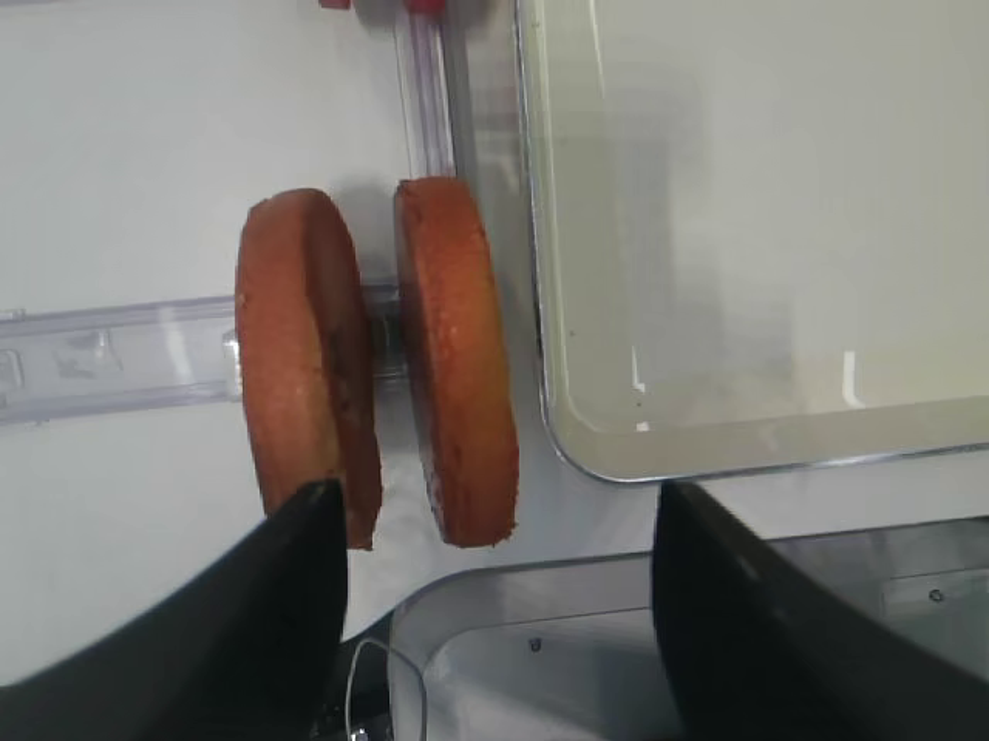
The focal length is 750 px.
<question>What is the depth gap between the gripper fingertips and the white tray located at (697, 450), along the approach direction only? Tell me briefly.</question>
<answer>Still 0.120 m.</answer>
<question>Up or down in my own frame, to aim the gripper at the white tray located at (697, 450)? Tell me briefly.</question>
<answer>Shift down.</answer>
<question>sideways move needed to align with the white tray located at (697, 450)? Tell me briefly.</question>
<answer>0.068 m right or so.</answer>
